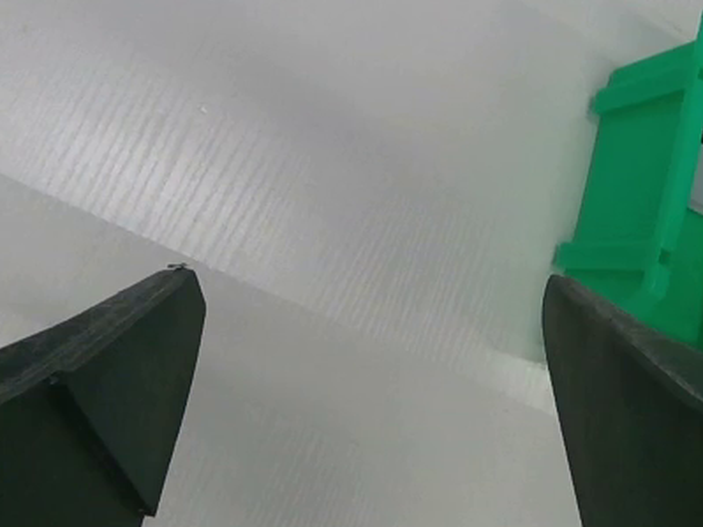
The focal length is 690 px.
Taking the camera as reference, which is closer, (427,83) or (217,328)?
(217,328)

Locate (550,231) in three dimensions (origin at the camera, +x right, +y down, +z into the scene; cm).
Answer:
(10.7, -1.7, 36.5)

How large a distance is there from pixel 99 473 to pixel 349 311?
8.98 inches

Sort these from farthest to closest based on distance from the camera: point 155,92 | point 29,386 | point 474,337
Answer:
point 474,337
point 155,92
point 29,386

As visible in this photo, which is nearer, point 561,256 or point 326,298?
point 326,298

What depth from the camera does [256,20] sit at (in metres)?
0.315

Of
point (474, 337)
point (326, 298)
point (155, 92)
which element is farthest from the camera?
point (474, 337)

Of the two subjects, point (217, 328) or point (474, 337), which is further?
point (474, 337)

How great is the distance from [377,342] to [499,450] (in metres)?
0.087

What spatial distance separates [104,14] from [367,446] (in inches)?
8.95

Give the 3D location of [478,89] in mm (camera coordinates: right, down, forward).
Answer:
(66, -91, 351)

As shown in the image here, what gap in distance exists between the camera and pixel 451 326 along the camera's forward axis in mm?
346

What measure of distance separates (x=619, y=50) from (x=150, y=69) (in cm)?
25.8

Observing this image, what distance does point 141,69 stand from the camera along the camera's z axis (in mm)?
300

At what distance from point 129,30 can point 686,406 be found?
28.5cm

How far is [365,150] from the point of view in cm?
33.2

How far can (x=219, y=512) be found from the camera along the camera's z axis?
0.311 meters

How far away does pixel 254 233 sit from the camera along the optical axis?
0.315m

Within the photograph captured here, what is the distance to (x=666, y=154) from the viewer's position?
308 millimetres

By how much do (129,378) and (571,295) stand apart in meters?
0.077

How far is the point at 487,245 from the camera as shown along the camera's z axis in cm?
35.3

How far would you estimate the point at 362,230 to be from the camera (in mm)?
331

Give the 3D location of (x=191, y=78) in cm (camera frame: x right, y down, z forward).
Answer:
(-7.1, -8.3, 30.6)
